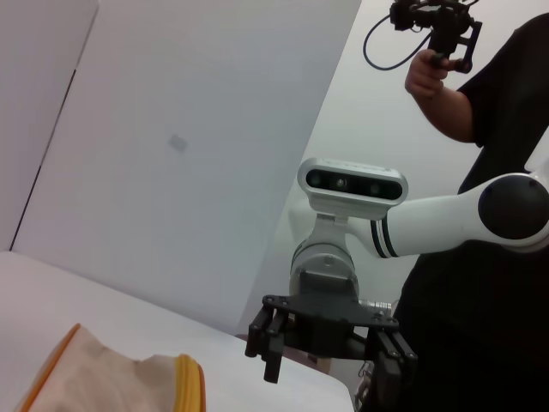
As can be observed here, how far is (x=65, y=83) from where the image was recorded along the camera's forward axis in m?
0.889

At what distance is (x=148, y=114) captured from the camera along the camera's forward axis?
2.941 feet

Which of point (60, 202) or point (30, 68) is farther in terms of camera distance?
point (60, 202)

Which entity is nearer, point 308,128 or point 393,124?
point 308,128

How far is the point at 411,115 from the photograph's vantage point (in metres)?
2.317

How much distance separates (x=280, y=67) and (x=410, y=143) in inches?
61.62

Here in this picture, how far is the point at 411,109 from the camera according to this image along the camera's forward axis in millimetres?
2313

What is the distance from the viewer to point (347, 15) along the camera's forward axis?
877 mm

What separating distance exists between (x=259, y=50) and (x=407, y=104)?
157.6cm

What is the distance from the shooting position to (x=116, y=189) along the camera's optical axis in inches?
35.53

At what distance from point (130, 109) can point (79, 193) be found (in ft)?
0.558

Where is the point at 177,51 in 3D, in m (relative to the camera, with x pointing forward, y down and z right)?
(0.890, -0.265, -0.154)

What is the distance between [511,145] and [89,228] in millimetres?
716

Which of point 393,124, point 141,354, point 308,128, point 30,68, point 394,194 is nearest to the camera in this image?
point 394,194

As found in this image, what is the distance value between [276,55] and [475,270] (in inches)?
18.98

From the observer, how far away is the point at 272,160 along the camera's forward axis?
89.0 cm

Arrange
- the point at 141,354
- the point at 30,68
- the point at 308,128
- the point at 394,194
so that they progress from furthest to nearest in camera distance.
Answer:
the point at 308,128
the point at 30,68
the point at 141,354
the point at 394,194

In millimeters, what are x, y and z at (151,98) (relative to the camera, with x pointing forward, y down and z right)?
(895, -188, -200)

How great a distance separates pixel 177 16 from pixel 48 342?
1.841ft

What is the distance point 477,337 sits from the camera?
824 millimetres

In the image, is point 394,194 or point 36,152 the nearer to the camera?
point 394,194

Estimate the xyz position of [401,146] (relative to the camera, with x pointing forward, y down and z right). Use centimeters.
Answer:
(232.7, -27.6, 59.1)

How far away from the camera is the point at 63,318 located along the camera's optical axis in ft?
2.314
